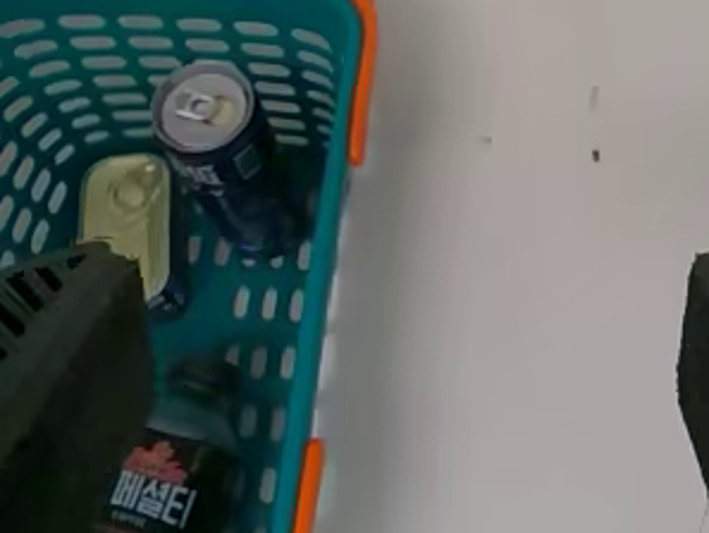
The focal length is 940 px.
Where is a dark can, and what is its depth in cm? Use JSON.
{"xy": [213, 130], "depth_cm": 48.3}
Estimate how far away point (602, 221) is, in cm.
47.4
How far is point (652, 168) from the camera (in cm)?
48.6
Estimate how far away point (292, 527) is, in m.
0.349
